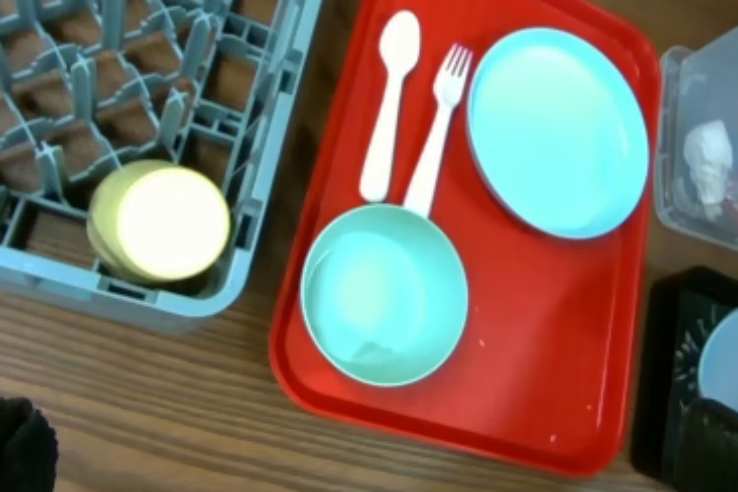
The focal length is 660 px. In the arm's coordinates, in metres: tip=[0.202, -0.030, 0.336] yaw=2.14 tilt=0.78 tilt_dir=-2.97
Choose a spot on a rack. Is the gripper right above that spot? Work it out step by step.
Rack: at (23, 19)
Spot straight below the gripper: (163, 375)
Error right in the image ≈ -0.106 m
Error up in the image ≈ 0.220 m
Image right, in the arm's axes = (cos(yaw), sin(yaw)) = (cos(2.14), sin(2.14)) = (-0.539, 0.842)
Image up, in the arm's axes = (-sin(yaw), cos(yaw)) = (-0.842, -0.539)
Move = error right * image right + error up * image up = -0.106 * (-0.539, 0.842) + 0.220 * (-0.842, -0.539) = (-0.128, -0.208) m
Goal = tip + move = (0.202, -0.030) + (-0.128, -0.208) = (0.074, -0.238) m
Distance to move = sqrt((-0.128)^2 + (-0.208)^2) = 0.244 m
Lined up (within 0.02 m)? 0.244 >= 0.02, so no
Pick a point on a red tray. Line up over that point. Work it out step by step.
Red tray: at (529, 422)
Spot straight below the gripper: (163, 375)
Error right in the image ≈ 0.273 m
Error up in the image ≈ -0.033 m
Image right, in the arm's axes = (cos(yaw), sin(yaw)) = (cos(2.14), sin(2.14)) = (-0.539, 0.842)
Image up, in the arm's axes = (-sin(yaw), cos(yaw)) = (-0.842, -0.539)
Move = error right * image right + error up * image up = 0.273 * (-0.539, 0.842) + (-0.033) * (-0.842, -0.539) = (-0.119, 0.248) m
Goal = tip + move = (0.202, -0.030) + (-0.119, 0.248) = (0.083, 0.218) m
Distance to move = sqrt((-0.119)^2 + 0.248^2) = 0.275 m
Lined up to begin with (within 0.02 m)? 0.275 >= 0.02, so no
